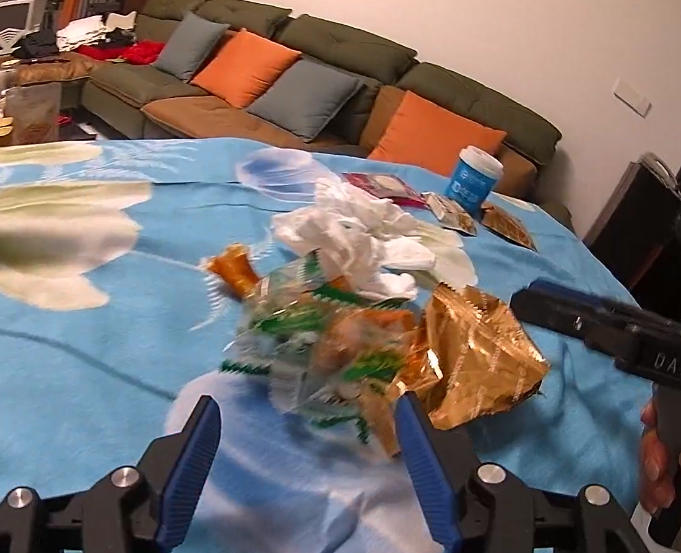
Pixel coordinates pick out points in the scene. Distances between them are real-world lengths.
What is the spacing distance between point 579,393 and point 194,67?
7.063 feet

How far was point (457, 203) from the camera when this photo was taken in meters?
0.433

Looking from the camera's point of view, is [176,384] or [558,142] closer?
[176,384]

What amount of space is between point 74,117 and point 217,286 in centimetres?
243.6

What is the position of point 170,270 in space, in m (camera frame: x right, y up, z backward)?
(-0.097, 0.005, -0.204)

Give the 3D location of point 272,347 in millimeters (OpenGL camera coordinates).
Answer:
(-29, -31, -162)

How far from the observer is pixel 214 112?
144.4 cm

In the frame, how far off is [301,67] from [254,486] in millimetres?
1741

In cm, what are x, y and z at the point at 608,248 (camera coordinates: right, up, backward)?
(108.3, 13.1, -125.1)

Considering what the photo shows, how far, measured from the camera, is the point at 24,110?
661 millimetres

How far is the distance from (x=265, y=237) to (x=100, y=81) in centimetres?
207.8

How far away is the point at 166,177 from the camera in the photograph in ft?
0.922

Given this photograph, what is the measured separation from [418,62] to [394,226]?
1601mm

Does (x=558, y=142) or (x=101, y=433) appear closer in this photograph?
(x=101, y=433)

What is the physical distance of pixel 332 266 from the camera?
217 mm

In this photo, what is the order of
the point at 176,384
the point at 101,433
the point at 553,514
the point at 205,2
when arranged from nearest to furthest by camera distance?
the point at 553,514 → the point at 101,433 → the point at 176,384 → the point at 205,2

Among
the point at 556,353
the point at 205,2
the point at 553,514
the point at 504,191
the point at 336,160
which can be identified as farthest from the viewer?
the point at 205,2

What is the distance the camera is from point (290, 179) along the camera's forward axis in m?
0.350

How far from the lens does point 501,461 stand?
0.181 meters

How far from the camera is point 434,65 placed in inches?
58.67

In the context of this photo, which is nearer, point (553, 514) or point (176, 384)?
point (553, 514)

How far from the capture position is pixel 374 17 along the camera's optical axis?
1.594 meters

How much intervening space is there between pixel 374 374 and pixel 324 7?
2.169 m
